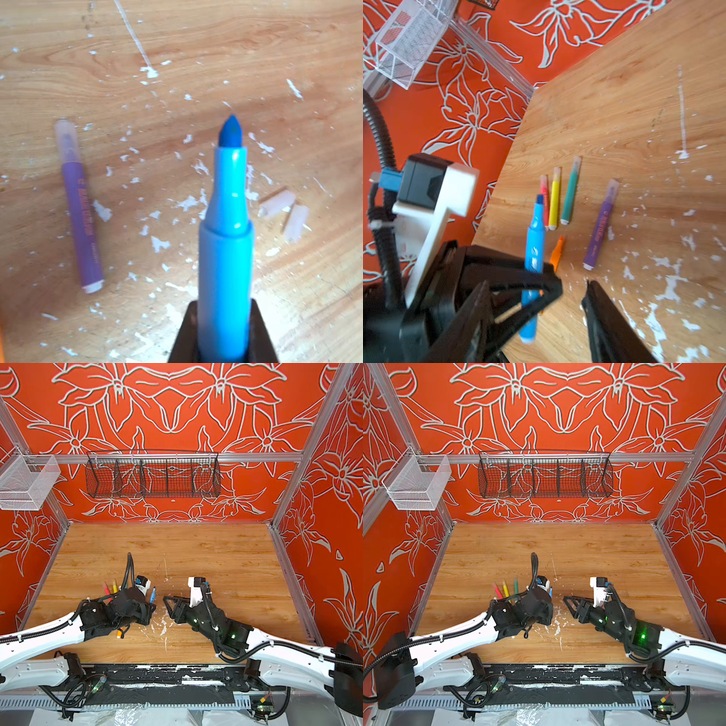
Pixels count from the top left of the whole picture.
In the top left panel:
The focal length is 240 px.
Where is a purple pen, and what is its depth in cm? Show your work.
Location: (81, 209)
Edges: (65, 120), (94, 292)
Span in the image = sqrt((94 - 65)^2 + (292 - 120)^2) = 174 px
Physical span: about 13.7 cm
Distance = focal length * physical span / span in the image = 240 * 13.7 / 174 = 18.9 cm
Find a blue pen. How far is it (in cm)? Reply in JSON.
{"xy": [226, 230], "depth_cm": 5.9}
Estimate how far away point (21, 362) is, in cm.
17.1
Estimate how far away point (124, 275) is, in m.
0.201
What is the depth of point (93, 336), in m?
0.186
